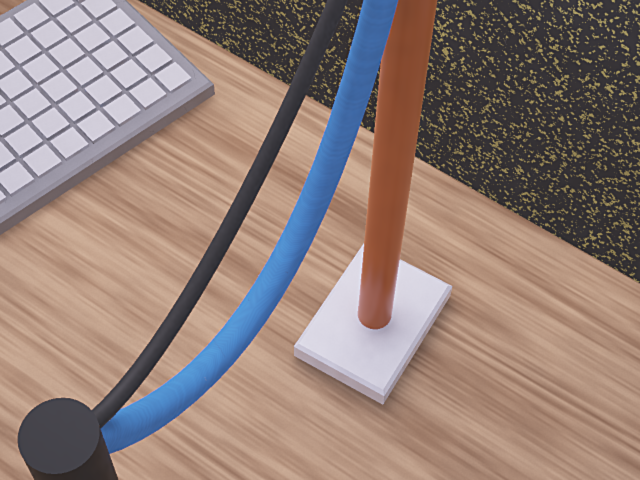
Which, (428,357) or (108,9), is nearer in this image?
(428,357)

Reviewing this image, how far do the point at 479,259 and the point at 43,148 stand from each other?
0.853 ft

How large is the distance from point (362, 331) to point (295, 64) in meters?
0.480

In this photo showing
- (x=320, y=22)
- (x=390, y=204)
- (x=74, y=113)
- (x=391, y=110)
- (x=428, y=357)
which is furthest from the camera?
(x=74, y=113)

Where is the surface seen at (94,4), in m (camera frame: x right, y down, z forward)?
(-0.142, -0.148, 0.762)

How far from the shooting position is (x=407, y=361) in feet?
2.122

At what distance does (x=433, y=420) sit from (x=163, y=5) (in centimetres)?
62.9

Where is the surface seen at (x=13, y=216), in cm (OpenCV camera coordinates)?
(-17.4, -1.3, 68.7)

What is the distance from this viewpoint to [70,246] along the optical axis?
2.263 feet

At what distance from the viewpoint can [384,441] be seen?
63.2 cm

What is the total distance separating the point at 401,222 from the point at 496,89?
1.318ft

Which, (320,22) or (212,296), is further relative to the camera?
(212,296)

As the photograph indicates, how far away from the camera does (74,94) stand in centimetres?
72.9

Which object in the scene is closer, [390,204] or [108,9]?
[390,204]

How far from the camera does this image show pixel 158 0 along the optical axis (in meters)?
1.140

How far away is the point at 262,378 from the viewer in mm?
649

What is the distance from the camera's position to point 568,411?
0.642 m

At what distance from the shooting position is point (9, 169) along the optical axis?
0.696m

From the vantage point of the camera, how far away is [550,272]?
686 mm

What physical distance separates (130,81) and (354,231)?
16.5 centimetres

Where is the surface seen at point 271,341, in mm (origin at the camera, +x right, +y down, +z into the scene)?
(-26, 55, 661)

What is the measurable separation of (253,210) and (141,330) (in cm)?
9.8

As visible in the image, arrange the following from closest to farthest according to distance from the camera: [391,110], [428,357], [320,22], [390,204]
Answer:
[320,22] < [391,110] < [390,204] < [428,357]
